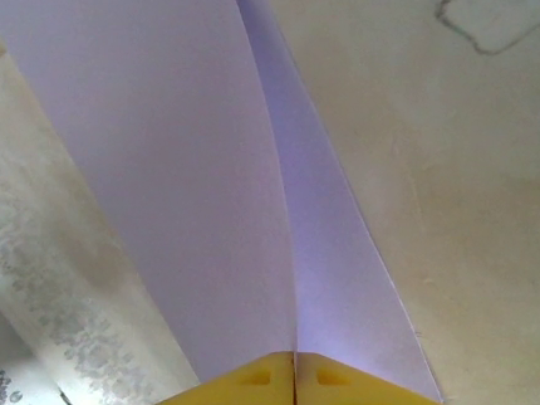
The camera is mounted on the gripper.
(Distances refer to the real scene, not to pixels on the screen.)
As the crow flies, the spot at pixel (303, 154) to the spot at pixel (189, 291) is 0.08 metres.
From where the picture was taken, the spot at pixel (330, 214) is about 0.08 metres away.
The Euclidean distance from the spot at pixel (507, 234) to the spot at pixel (142, 141) measures 0.08 metres.
In this image, the depth of the spot at pixel (189, 291) is roughly 0.15 metres.
From the spot at pixel (330, 214) to the spot at pixel (538, 342) it is 0.04 metres.
Measured from the camera, the spot at pixel (538, 342) is 0.07 metres away.
The camera is separated from the spot at pixel (507, 234) by 0.06 metres.
